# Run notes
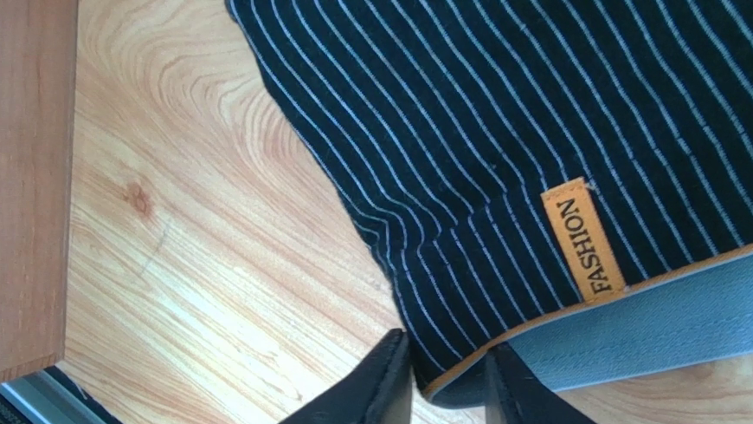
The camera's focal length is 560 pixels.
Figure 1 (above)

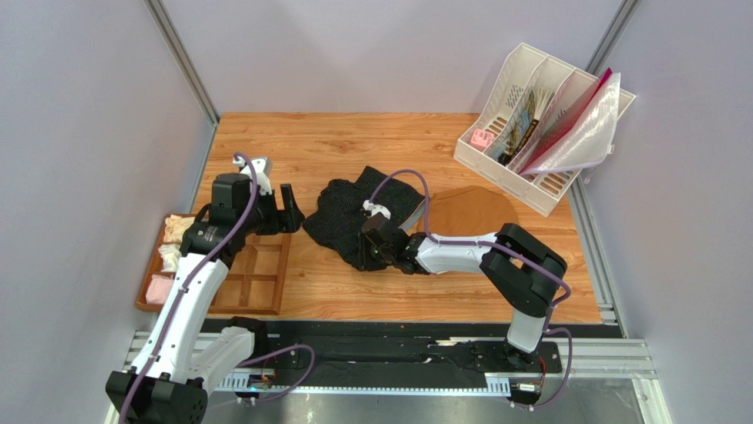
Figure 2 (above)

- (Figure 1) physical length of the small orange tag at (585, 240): 1.1 inches
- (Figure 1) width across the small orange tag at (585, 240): 0.4 inches
